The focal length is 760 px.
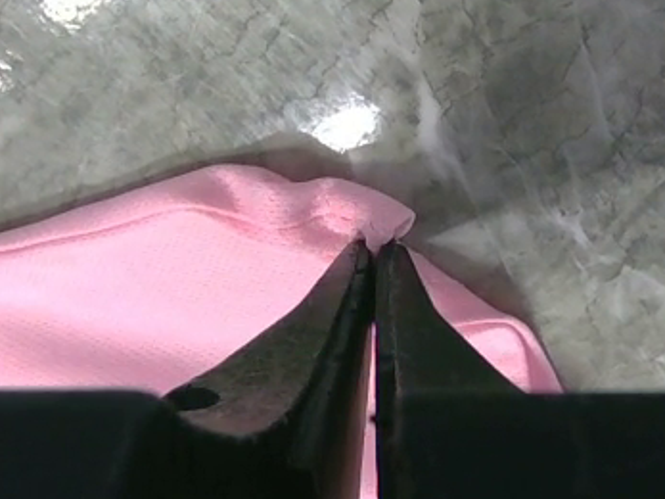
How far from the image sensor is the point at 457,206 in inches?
5.80

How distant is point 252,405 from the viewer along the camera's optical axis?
76 mm

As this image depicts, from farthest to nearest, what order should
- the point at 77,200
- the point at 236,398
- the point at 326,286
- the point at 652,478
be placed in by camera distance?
1. the point at 77,200
2. the point at 326,286
3. the point at 236,398
4. the point at 652,478

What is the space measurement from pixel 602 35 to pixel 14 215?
134 millimetres

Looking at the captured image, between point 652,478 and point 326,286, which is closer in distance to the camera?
point 652,478

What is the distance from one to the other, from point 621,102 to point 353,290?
0.185 feet

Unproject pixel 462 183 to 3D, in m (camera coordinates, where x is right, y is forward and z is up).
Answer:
(0.025, 0.143, 0.013)

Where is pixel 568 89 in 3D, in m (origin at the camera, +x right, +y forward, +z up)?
(0.041, 0.125, 0.027)

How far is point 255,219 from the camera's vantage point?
0.521 ft

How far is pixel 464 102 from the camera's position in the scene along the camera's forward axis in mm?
131

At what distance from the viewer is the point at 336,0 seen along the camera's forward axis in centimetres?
12.4

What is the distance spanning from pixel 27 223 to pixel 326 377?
0.116m

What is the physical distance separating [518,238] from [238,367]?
0.078 metres

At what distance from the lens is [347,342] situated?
0.100 m

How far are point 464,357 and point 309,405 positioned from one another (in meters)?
0.022

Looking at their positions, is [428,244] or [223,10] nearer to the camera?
[223,10]

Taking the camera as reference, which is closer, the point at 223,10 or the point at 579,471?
the point at 579,471

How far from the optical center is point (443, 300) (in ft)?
0.522

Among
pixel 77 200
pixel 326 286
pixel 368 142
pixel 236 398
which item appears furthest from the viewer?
pixel 77 200

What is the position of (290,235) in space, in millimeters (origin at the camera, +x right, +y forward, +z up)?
(-9, 161, 3)

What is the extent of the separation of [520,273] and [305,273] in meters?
0.047

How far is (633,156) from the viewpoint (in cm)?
13.1

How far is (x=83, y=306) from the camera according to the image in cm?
19.5
